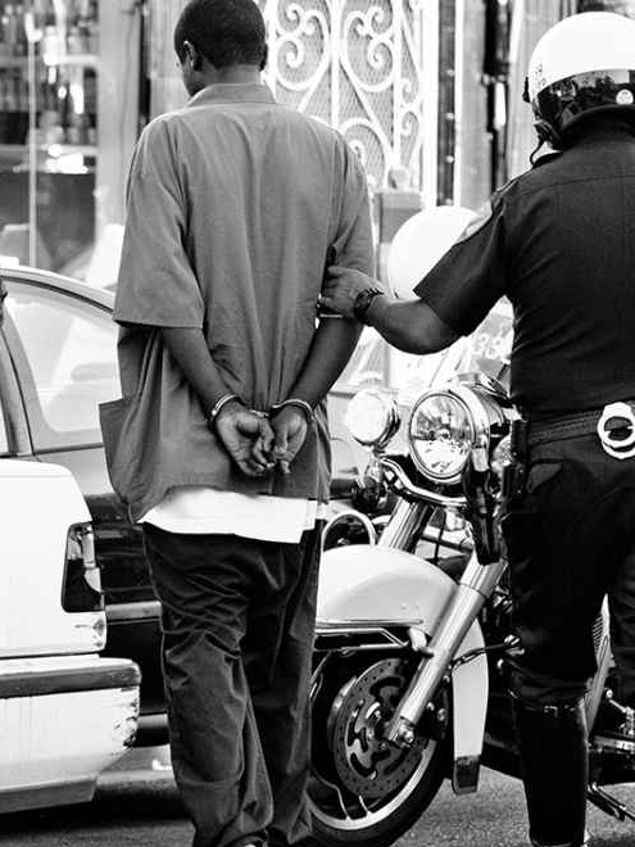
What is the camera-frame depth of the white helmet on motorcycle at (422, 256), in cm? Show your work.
Opposite edges: (462, 207), (394, 294)
Real span across the line of sight ≈ 28.5 cm
Span in the image = sqrt((462 - 394)^2 + (294 - 207)^2) = 110 px
Focal length ≈ 4760 px
Distance = focal length * real span / span in the image = 4760 * 28.5 / 110 = 1233.3 cm
